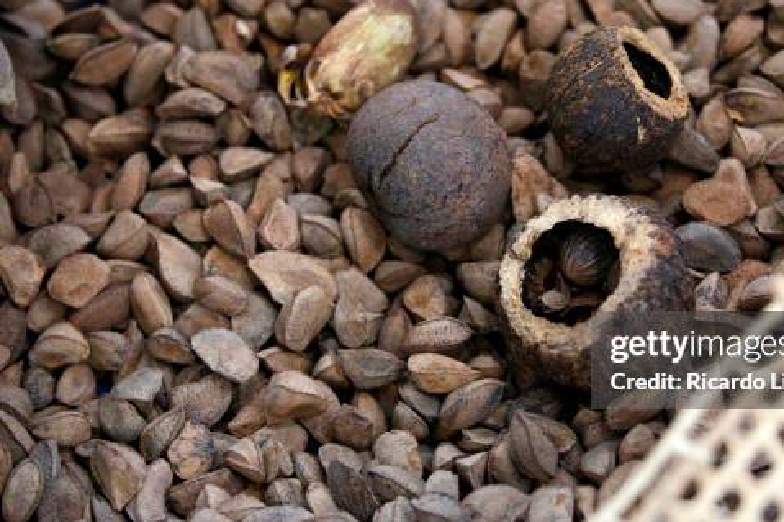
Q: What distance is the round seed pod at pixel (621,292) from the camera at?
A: 80.9 centimeters.
